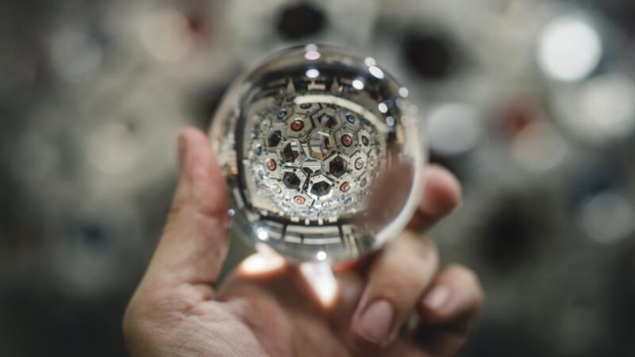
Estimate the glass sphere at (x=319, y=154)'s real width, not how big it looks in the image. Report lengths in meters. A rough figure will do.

0.08 m.

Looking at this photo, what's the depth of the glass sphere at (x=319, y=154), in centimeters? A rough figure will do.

31 cm.

